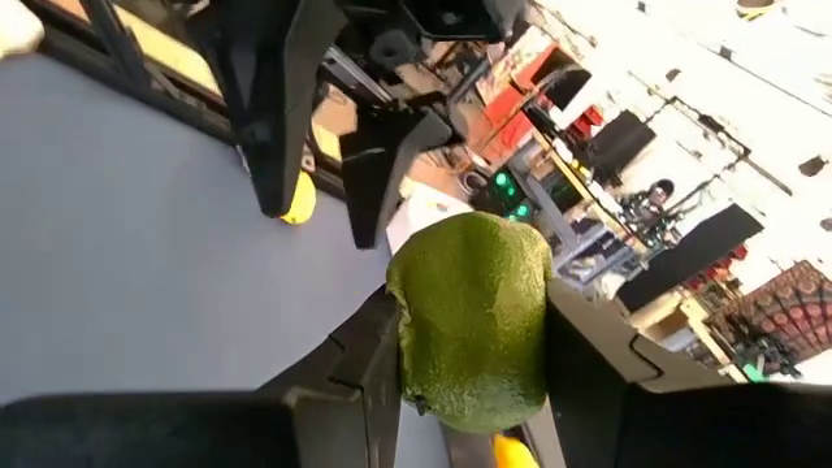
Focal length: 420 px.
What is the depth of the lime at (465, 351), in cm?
9.3
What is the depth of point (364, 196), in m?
0.21
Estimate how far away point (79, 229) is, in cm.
32.1
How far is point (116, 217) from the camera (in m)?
0.35
